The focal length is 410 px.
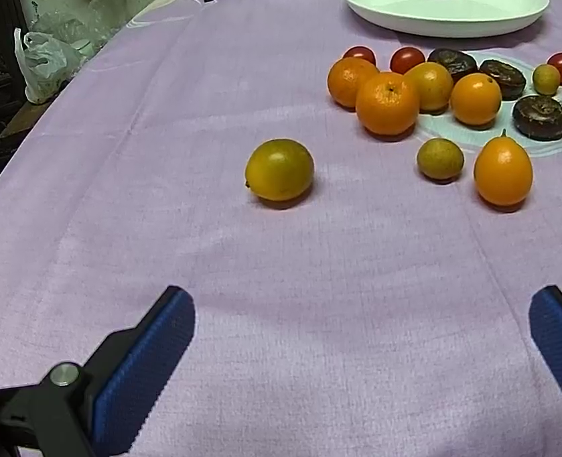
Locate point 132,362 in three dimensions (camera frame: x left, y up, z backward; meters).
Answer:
(0.033, -0.030, -0.083)

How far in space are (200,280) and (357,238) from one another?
0.089 m

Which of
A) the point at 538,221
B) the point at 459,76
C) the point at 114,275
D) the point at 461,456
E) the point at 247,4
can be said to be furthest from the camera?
the point at 247,4

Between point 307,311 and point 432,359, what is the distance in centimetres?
6.3

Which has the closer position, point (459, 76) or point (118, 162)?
point (459, 76)

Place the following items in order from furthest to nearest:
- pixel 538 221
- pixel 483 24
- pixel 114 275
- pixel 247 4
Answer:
1. pixel 247 4
2. pixel 483 24
3. pixel 114 275
4. pixel 538 221

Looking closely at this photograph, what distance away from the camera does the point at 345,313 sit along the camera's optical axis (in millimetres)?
190

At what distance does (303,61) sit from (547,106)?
0.234 m

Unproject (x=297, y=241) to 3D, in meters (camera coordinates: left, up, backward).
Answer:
(-0.009, -0.007, -0.230)

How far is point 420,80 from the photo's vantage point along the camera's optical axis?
0.895 ft

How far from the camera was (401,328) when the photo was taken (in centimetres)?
17.6

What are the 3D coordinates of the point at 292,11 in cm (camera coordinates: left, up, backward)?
(-0.6, 28.1, -48.5)

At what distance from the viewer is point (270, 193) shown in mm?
242

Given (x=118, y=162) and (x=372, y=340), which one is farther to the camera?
(x=118, y=162)

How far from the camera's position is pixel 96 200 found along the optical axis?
0.289 meters

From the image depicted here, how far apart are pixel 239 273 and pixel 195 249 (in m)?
0.037

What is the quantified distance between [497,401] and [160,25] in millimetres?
581

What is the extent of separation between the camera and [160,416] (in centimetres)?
16.9

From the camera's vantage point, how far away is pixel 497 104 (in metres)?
0.247

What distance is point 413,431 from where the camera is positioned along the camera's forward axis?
141 mm

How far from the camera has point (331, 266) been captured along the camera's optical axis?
0.212 meters

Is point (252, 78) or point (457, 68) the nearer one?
point (457, 68)

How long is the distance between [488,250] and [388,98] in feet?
0.402
